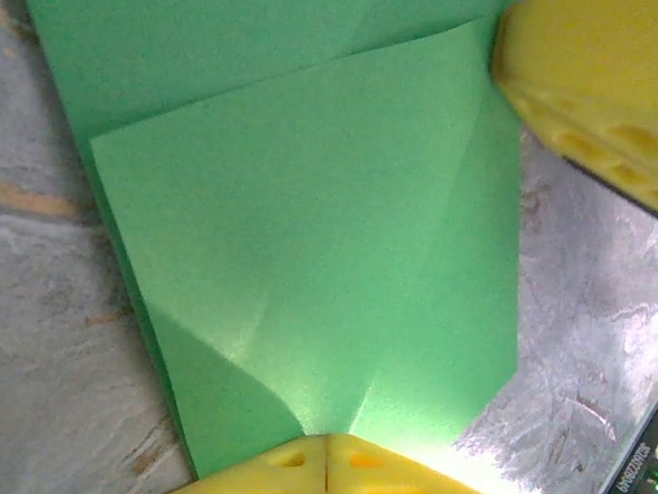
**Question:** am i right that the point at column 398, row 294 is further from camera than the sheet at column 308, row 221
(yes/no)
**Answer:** Yes

